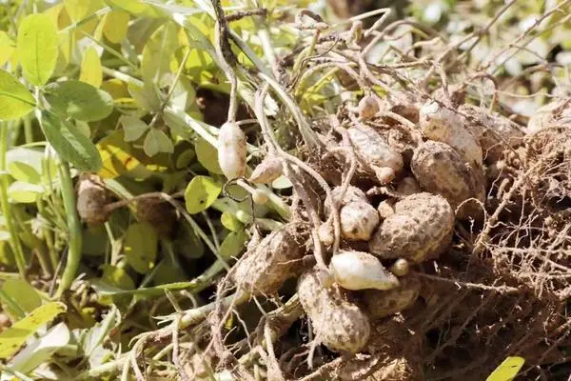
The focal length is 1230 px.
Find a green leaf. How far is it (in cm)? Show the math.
Position in the image: (37, 48)
Edge pixels: (36, 13), (38, 85)
Size in pixels = sqrt((38 - 36)**2 + (85 - 13)**2) = 72 px
Physical size ~ 3.0 cm
Depth = focal length * physical size / size in pixels = 1230 * 3.0 / 72 = 51.2 cm
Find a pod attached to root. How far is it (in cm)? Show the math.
Position in the image: (333, 315)
Edge pixels: (300, 276), (362, 349)
Size in pixels = sqrt((362 - 300)**2 + (349 - 276)**2) = 96 px
Physical size ~ 3.6 cm
Depth = focal length * physical size / size in pixels = 1230 * 3.6 / 96 = 46.1 cm
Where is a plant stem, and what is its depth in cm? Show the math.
Position in the image: (71, 230)
Edge pixels: (61, 295), (67, 162)
Size in pixels = sqrt((67 - 61)**2 + (295 - 162)**2) = 133 px
Physical size ~ 6.1 cm
Depth = focal length * physical size / size in pixels = 1230 * 6.1 / 133 = 56.4 cm
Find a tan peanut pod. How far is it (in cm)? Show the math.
Position in the image: (415, 229)
Edge pixels: (371, 252), (451, 209)
Size in pixels = sqrt((451 - 371)**2 + (252 - 209)**2) = 91 px
Physical size ~ 3.5 cm
Depth = focal length * physical size / size in pixels = 1230 * 3.5 / 91 = 47.3 cm
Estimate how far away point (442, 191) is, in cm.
48.6
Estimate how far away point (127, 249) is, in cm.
57.8
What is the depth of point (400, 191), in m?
0.489
